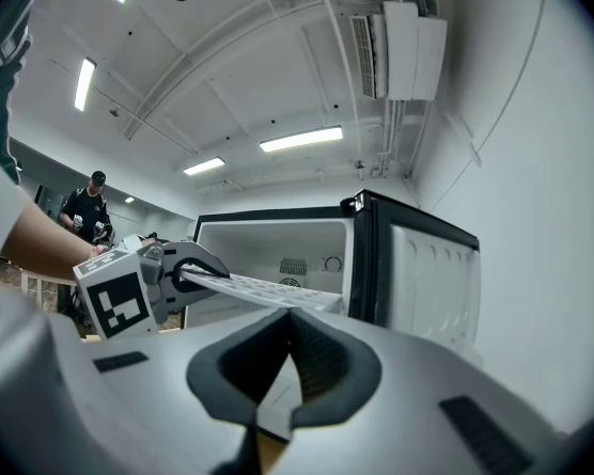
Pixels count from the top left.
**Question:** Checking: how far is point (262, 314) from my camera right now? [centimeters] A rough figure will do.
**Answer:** approximately 10 centimeters

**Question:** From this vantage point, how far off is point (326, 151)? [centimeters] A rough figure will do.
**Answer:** approximately 278 centimeters

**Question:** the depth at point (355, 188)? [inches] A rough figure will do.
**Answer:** approximately 123 inches

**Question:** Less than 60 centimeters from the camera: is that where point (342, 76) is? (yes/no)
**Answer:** no

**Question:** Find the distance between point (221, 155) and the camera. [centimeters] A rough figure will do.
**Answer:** approximately 304 centimeters

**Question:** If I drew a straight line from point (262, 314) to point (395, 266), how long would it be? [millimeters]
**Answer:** approximately 164 millimeters

